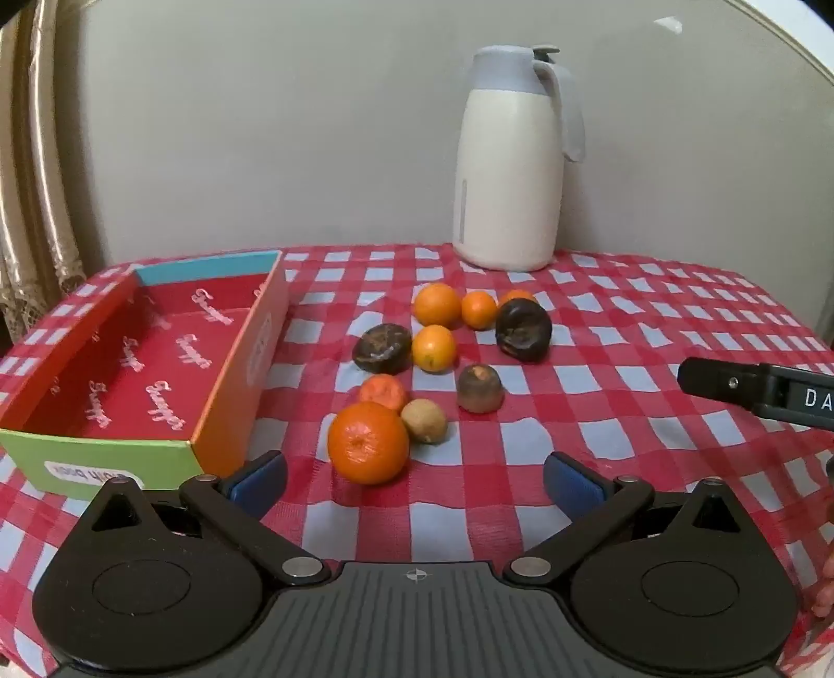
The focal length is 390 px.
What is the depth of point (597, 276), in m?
0.436
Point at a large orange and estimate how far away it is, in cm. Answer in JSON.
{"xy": [368, 442], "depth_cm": 18.2}
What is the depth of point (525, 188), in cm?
37.6
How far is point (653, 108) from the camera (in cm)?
41.0
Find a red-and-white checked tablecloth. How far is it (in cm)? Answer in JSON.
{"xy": [600, 418], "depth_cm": 23.8}
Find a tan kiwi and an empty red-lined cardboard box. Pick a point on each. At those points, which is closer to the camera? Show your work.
Tan kiwi: pixel (424, 421), depth ≈ 21.1 cm
Empty red-lined cardboard box: pixel (141, 365), depth ≈ 27.2 cm
Depths: 21.1 < 27.2
Closer: tan kiwi
